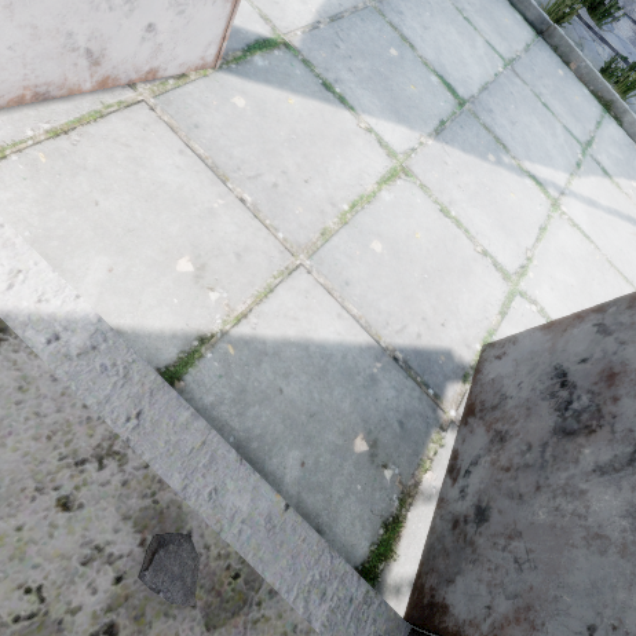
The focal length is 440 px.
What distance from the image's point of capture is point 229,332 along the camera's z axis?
1733 millimetres

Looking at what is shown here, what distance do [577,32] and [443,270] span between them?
4322 mm

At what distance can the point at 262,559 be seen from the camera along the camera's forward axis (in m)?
1.46

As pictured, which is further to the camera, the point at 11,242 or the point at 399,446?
the point at 399,446

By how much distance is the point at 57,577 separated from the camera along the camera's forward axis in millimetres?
1234

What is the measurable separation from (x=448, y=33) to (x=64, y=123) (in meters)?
2.98

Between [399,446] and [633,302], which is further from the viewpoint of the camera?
[399,446]

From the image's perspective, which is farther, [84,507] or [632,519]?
[84,507]

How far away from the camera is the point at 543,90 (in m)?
3.67

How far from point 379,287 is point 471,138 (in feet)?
5.09

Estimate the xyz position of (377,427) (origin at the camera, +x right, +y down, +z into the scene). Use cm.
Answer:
(25, 45, 189)

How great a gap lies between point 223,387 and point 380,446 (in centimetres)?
69

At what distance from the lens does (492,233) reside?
8.74ft

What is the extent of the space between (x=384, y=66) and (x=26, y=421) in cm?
273

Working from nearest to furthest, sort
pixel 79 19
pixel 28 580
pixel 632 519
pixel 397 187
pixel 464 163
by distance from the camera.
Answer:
pixel 632 519, pixel 28 580, pixel 79 19, pixel 397 187, pixel 464 163

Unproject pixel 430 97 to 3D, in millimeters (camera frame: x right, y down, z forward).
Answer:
(774, -1523, 2856)

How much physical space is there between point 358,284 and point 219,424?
0.89 meters

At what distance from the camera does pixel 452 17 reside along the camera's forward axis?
3383mm

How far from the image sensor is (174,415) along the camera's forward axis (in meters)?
1.47

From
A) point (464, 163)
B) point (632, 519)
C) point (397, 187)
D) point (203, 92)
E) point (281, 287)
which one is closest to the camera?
point (632, 519)

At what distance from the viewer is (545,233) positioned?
2.93 meters

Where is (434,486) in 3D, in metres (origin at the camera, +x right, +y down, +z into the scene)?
(0.49, 0.70, 1.93)

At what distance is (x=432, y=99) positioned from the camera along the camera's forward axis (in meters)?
2.86
